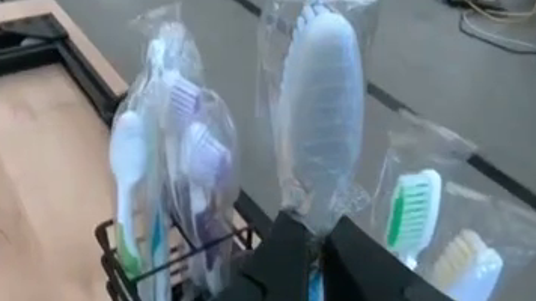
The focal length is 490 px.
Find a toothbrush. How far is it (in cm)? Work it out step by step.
Location: (414, 205)
Edge pixels: (391, 213), (436, 222)
Span in pixels = sqrt((436 - 391)^2 + (222 - 213)^2) = 46 px
True span ≈ 1.5 cm
Depth = focal length * true span / span in pixels = 490 * 1.5 / 46 = 16.0 cm
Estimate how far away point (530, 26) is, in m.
2.792
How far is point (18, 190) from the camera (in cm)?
39.5
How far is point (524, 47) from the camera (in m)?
2.585
